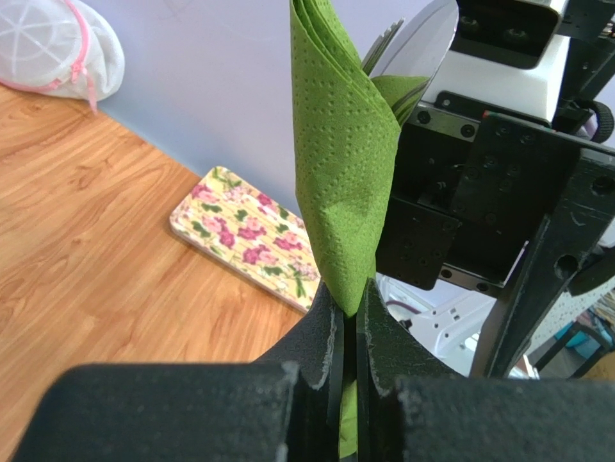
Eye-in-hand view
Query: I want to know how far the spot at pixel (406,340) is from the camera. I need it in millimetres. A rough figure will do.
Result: 88
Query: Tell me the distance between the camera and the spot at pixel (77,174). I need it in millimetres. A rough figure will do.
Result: 626
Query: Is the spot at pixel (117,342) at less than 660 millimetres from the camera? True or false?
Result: true
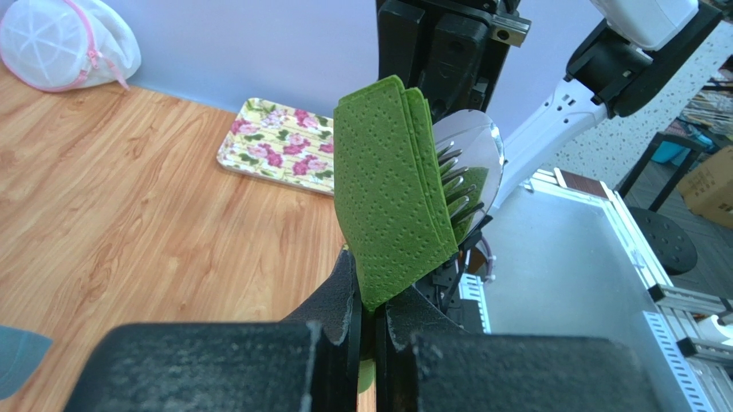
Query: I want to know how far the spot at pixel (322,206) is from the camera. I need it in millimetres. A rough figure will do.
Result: 634
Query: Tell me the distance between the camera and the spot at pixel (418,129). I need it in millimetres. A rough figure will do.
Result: 92
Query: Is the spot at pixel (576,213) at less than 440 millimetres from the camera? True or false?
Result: false
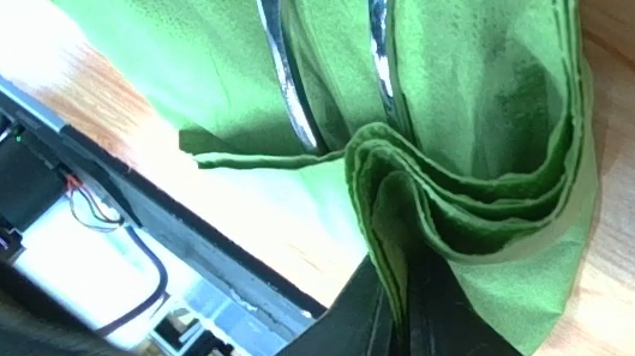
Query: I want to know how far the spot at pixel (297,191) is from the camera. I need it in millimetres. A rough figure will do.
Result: 245
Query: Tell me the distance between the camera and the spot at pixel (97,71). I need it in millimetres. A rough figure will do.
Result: 321
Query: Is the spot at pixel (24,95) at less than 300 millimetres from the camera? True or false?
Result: false
